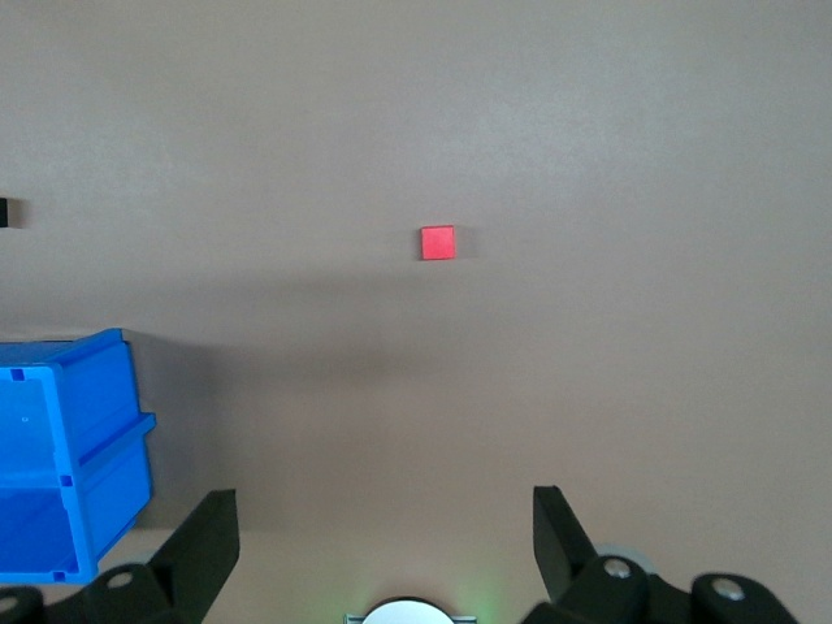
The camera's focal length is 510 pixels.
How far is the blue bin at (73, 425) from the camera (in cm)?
55.6
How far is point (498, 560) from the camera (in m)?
0.677
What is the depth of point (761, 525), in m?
0.637
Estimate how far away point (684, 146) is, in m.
0.538
